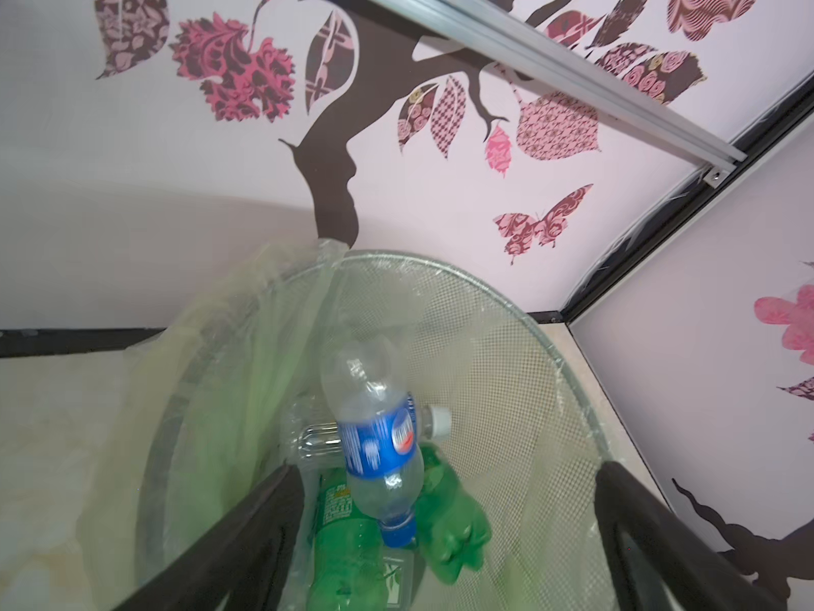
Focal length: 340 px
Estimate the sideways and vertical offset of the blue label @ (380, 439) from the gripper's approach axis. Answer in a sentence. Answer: Move 4.1 cm to the left and 9.4 cm down.
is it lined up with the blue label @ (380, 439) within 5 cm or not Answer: no
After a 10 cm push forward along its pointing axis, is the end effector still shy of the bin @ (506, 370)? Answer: yes
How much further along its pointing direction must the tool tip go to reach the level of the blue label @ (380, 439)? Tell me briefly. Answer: Around 9.8 cm to go.
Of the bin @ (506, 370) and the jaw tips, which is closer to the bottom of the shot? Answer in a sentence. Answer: The jaw tips are nearer the bottom of the shot than the bin @ (506, 370).
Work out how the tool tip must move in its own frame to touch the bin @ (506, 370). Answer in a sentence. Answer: The TCP reaches the bin @ (506, 370) after a tool-frame translation of 5.7 cm to the right, 10.9 cm down and 18.1 cm forward.
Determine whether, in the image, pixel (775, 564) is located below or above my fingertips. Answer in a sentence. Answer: Pixel (775, 564) appears below the fingertips in the image.
